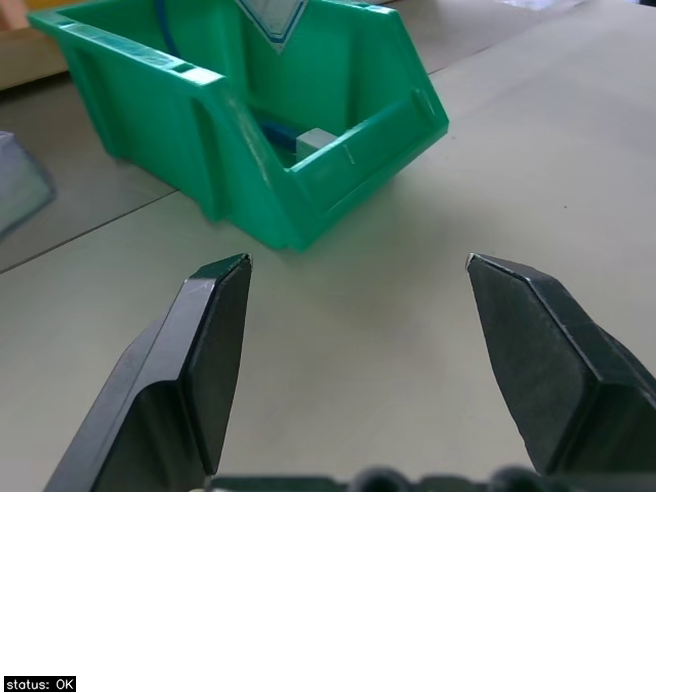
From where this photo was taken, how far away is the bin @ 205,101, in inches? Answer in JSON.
{"answer_in": 5.8}
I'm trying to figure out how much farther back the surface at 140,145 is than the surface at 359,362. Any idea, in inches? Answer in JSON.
{"answer_in": 2.7}
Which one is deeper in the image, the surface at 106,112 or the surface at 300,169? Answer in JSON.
{"answer": "surface at 106,112"}
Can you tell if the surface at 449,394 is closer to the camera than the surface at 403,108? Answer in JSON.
{"answer": true}
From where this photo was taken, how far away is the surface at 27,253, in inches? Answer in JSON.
{"answer_in": 7.5}
